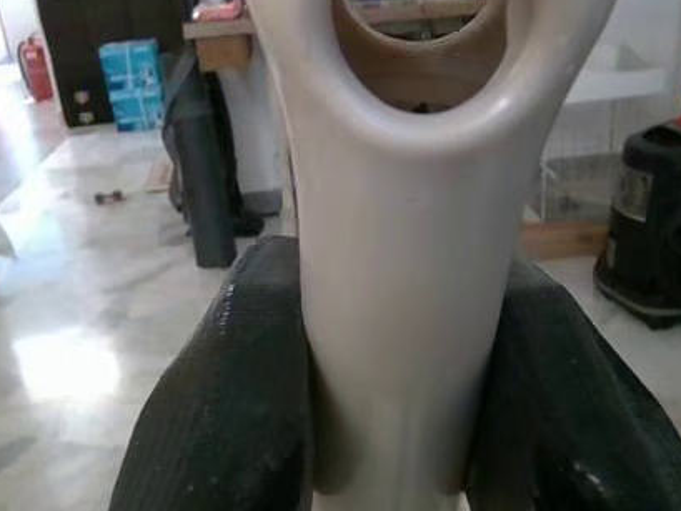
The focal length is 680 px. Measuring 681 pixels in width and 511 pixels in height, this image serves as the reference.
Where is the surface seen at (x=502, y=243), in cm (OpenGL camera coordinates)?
(1.5, 0.1, -6.3)

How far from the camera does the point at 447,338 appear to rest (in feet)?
0.215

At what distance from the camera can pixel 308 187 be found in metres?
0.060

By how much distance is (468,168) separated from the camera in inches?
2.24

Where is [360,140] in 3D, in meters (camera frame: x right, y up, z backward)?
(0.002, 0.010, -0.056)

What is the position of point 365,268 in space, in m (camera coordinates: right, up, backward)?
(0.002, -0.001, -0.061)

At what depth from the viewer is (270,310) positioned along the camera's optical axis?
0.071m

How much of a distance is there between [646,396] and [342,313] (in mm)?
32

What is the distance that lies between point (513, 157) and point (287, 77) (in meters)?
0.021

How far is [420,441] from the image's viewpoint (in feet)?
0.245

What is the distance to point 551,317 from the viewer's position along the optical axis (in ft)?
0.250

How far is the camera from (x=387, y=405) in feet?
0.230

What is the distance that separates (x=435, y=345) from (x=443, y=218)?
1.4 centimetres

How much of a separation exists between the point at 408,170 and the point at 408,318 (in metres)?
0.015

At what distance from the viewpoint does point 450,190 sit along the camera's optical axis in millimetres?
57

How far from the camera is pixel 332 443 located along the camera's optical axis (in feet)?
0.251

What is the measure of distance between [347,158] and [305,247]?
0.039 feet
